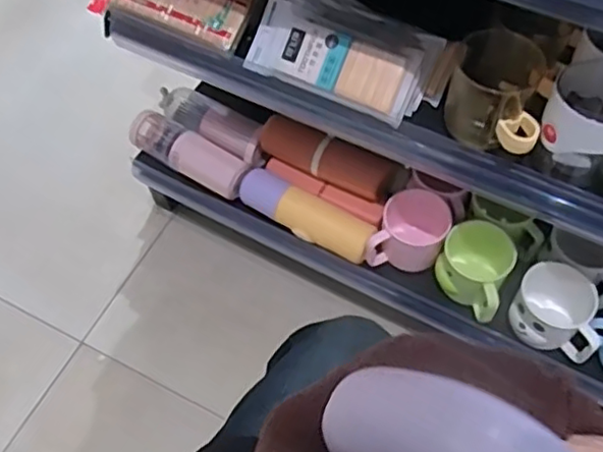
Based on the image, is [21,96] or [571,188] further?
[21,96]

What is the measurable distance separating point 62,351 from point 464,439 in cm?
104.2

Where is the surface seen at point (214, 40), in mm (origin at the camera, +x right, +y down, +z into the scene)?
(-106, -227, 777)

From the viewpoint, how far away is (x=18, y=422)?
1.017m

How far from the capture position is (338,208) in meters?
0.939

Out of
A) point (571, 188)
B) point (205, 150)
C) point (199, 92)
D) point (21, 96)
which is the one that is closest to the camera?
point (571, 188)

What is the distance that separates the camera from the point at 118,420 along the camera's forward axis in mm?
994

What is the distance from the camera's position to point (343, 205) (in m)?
0.957

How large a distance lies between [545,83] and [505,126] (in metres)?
0.060

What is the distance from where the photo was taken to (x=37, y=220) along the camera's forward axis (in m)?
1.806

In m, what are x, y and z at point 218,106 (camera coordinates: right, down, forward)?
(-0.156, -0.225, 1.200)

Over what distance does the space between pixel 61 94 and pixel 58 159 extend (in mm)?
185

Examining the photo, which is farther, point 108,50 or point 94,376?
point 108,50

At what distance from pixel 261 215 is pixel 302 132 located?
0.143 metres

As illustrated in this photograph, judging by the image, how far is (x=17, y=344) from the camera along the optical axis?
3.544 feet

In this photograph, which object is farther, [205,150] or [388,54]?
[205,150]

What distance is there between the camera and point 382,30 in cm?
72.9

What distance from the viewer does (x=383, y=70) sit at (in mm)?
700

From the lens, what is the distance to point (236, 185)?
0.970 m

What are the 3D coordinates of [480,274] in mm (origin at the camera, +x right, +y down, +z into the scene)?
(259, 70, 924)

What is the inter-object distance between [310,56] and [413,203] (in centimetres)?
26.4

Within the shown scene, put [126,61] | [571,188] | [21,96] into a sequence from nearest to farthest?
[571,188], [21,96], [126,61]

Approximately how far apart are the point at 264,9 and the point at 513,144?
13.43 inches
